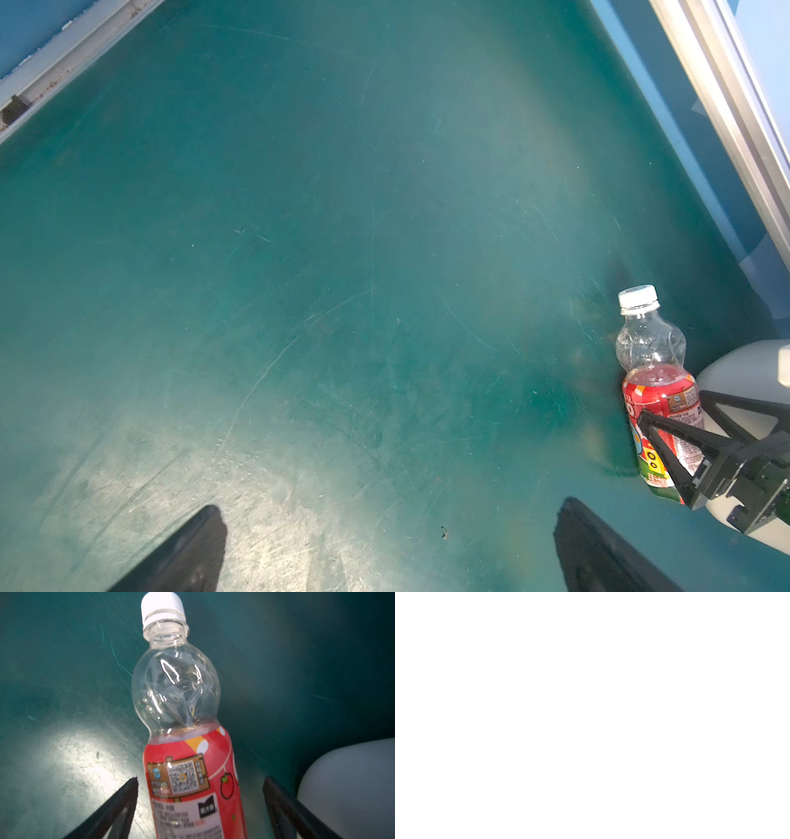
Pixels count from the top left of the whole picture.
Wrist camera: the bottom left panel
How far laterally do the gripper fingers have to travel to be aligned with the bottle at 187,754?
left: 0.2 inches

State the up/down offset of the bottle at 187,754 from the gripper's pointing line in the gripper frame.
up: 1.3 inches

